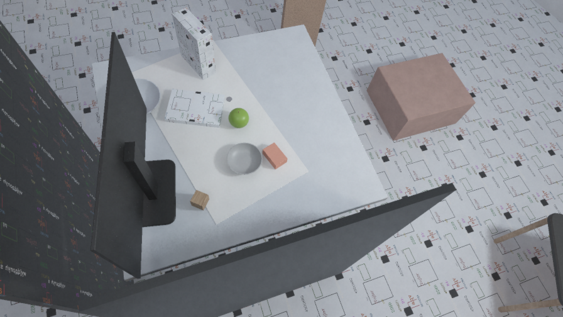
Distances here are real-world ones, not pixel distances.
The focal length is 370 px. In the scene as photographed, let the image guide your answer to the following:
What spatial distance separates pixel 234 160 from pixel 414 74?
160.0 centimetres

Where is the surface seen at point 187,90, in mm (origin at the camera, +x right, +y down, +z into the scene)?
(-338, -243, 1318)

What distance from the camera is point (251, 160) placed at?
1234 millimetres

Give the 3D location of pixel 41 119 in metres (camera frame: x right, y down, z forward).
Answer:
(-0.807, -0.130, 1.230)

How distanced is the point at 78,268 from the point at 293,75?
1.015 meters

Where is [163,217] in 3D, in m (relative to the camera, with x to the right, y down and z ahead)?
(-0.361, 0.181, 1.116)

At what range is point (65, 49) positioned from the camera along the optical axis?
249.5 centimetres

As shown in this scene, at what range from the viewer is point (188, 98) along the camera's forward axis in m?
1.304

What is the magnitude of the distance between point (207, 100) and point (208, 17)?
1.696m

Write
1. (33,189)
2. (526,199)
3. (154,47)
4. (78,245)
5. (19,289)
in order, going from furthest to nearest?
1. (154,47)
2. (526,199)
3. (78,245)
4. (33,189)
5. (19,289)

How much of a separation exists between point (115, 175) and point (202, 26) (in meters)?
0.626

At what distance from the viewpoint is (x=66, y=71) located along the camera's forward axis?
2.416m

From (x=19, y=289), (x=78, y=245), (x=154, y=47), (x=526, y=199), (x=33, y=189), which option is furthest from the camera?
(x=154, y=47)

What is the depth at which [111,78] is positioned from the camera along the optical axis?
2.810 ft

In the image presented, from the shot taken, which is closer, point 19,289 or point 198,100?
point 19,289

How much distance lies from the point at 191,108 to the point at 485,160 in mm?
2002

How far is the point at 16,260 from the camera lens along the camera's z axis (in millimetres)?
859

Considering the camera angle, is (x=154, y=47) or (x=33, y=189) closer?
(x=33, y=189)

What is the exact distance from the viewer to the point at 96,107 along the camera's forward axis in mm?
2313

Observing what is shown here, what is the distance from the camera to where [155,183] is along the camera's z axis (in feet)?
3.708

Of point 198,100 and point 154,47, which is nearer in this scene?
point 198,100

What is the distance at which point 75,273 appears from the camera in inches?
46.32

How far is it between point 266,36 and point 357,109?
45.63 inches
